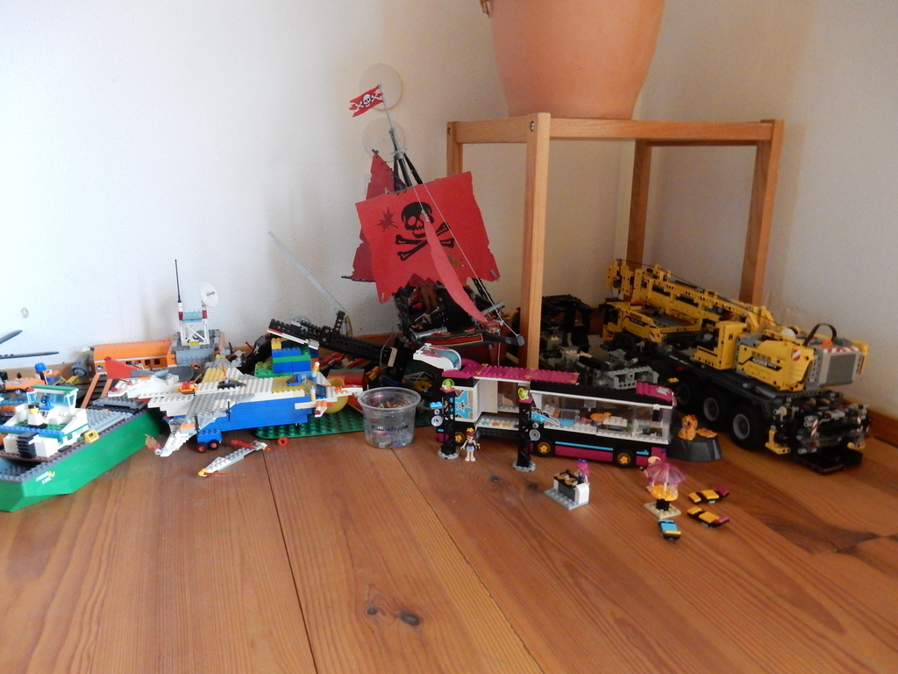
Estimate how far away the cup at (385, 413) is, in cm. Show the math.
Edges: (357, 399), (420, 399)
Physical size ~ 9.7 cm
Size in the image = 420 - 357 = 63 px
Focal length ~ 650 px
Depth = focal length * physical size / size in the image = 650 * 9.7 / 63 = 100.1 cm
